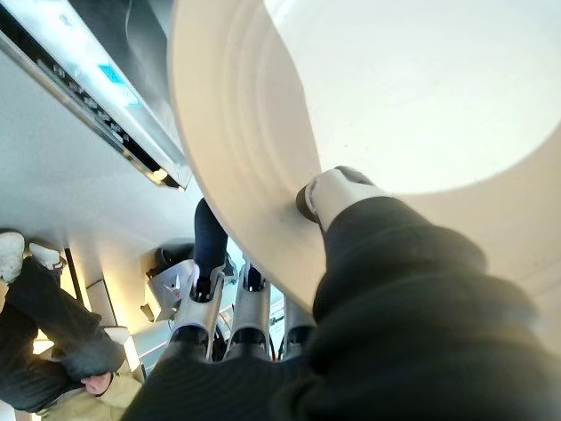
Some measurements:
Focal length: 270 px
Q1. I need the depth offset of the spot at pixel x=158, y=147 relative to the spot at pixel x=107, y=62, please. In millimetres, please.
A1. 95 mm

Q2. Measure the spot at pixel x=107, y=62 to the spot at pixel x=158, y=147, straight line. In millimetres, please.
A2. 106 mm

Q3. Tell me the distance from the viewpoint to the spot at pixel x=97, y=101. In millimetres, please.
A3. 249 mm

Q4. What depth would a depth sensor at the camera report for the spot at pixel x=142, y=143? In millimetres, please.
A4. 307 mm

